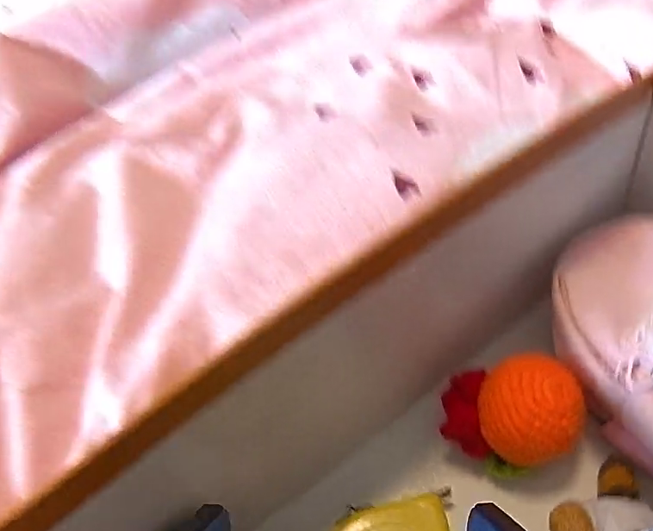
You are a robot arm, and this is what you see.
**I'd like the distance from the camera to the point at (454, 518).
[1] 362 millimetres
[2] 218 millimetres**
2

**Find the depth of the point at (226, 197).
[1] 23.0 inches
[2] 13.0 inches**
2

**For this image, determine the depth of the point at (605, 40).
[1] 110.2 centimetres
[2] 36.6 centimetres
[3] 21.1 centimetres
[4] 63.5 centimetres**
2

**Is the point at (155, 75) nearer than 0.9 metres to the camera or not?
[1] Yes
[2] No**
1

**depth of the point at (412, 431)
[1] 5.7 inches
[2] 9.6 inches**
2

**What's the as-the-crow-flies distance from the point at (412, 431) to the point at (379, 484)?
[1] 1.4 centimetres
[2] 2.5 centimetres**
2

